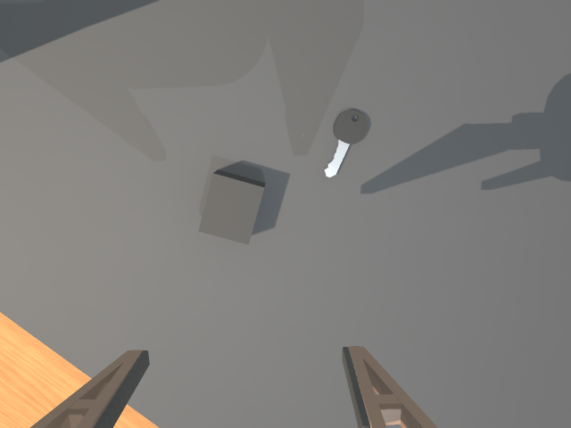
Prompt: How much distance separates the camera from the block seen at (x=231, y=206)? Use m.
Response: 0.213 metres

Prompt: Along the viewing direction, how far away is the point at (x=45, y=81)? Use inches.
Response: 8.4 inches

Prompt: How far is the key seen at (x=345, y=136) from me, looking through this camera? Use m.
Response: 0.221 metres

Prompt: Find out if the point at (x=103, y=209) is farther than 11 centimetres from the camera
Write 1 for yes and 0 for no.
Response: 1

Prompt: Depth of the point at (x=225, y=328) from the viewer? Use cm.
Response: 24.9 centimetres

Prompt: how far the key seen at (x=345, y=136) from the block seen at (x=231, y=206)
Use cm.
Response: 7.7 centimetres

